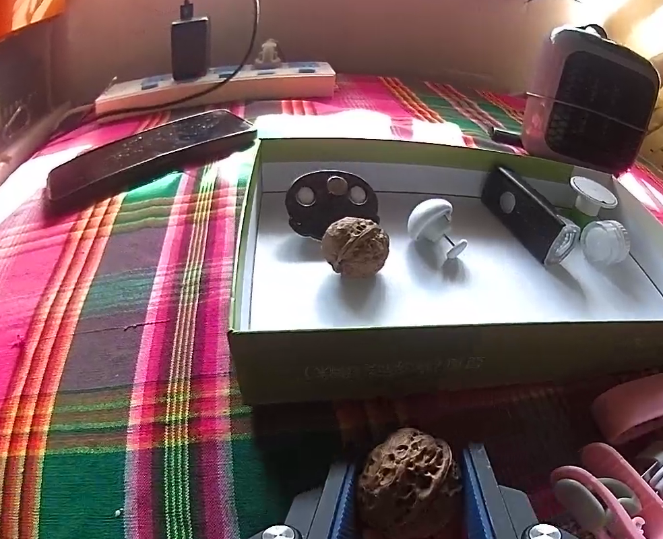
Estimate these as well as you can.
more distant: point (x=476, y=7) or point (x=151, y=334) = Point (x=476, y=7).
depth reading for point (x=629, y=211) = 22.7cm.
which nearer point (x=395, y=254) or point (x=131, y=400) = Point (x=131, y=400).
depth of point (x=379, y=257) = 17.5cm.
